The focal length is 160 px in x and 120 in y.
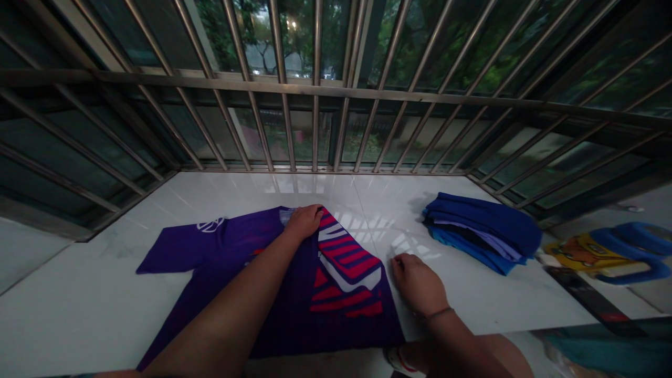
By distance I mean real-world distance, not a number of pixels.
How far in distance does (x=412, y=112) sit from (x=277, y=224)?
2.348ft

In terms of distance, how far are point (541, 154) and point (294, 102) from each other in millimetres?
951

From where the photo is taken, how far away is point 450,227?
494 mm

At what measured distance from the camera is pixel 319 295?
1.188 ft

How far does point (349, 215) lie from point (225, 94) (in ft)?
3.322

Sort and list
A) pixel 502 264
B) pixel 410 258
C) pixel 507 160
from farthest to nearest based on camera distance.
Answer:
pixel 507 160, pixel 502 264, pixel 410 258

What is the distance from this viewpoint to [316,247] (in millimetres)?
464

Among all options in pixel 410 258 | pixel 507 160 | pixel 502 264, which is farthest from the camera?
pixel 507 160

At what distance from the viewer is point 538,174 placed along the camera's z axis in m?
0.652

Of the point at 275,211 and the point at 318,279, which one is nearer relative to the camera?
the point at 318,279

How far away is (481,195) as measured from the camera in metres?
0.768

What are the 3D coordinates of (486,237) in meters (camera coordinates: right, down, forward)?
(0.419, 0.191, 0.438)

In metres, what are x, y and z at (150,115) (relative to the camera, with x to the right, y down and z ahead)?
(-0.647, -0.325, 0.580)

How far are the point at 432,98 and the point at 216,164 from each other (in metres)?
0.963

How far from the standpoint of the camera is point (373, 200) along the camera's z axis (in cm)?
98.7

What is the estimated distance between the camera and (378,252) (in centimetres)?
47.2

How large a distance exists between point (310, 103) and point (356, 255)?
2.238 feet

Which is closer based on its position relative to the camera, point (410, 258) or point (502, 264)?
point (410, 258)

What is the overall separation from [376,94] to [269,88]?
0.329 metres

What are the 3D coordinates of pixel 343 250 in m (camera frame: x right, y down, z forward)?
(0.034, 0.249, 0.463)

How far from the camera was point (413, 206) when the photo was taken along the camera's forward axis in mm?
642

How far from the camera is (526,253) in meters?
0.418

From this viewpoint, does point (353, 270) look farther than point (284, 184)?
No
